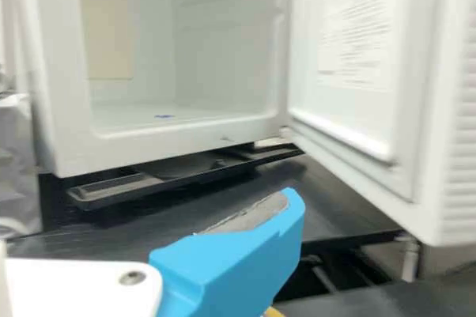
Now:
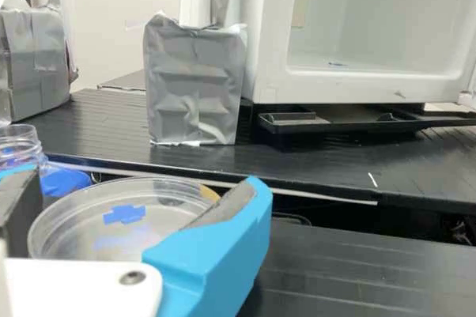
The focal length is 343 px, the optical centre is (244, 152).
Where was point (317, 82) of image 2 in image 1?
[136, 142]
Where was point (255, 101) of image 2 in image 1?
[61, 176]
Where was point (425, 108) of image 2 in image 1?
[255, 146]
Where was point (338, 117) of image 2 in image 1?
[170, 171]
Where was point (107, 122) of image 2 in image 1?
out of view
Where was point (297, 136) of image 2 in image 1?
[126, 202]
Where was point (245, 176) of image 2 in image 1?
hidden
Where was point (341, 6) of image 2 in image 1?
[168, 56]
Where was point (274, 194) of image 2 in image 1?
hidden
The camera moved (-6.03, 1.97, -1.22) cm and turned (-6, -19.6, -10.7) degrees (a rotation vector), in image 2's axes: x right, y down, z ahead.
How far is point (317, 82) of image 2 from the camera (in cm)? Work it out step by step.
Same point in image 1: (136, 142)
Lens distortion: small
Corrected for the turn = (136, 142) rotated by (6, 19.6, 10.7) degrees = (263, 98)
Shift in x = 263 − 317 = -54 px
Pixels from centre = 263 − 244 = 19 px
Depth = (focal length × move right − pixels from centre × move ahead) / shift = (343 × (-6.03) − 19 × (-1.22)) / (-54) = (-2068.29 − (-23.18)) / (-54) = -2045.11 / (-54) = 37.9 cm
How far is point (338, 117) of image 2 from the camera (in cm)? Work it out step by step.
Same point in image 1: (170, 171)
Lens distortion: small
Corrected for the turn = (170, 171) rotated by (6, 19.6, 10.7) degrees = (289, 132)
Shift in x = 289 − 338 = -49 px
Pixels from centre = 289 − 244 = 45 px
Depth = (focal length × move right − pixels from centre × move ahead) / shift = (343 × (-6.03) − 45 × (-1.22)) / (-49) = (-2068.29 − (-54.9)) / (-49) = -2013.39 / (-49) = 41.1 cm
